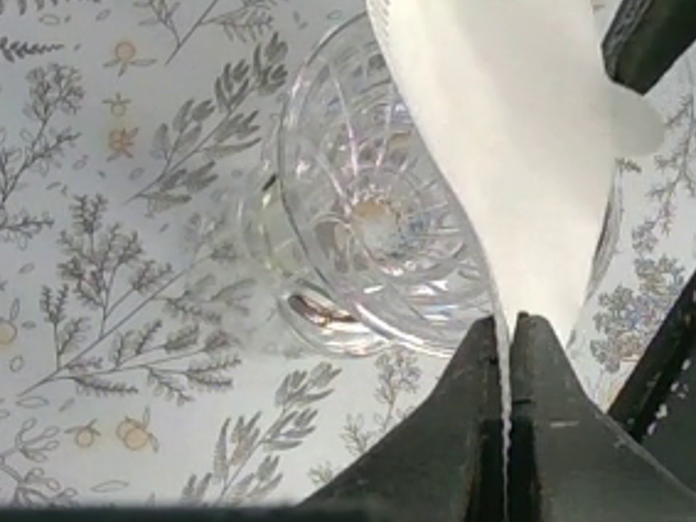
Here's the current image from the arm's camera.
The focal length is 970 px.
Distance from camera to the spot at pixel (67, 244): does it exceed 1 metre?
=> no
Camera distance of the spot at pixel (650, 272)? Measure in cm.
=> 53.2 centimetres, roughly.
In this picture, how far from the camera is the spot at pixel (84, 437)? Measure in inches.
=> About 17.0 inches.
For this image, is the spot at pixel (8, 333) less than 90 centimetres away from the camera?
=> yes
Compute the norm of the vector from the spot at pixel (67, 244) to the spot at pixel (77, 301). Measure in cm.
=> Roughly 2.5 centimetres in a straight line.
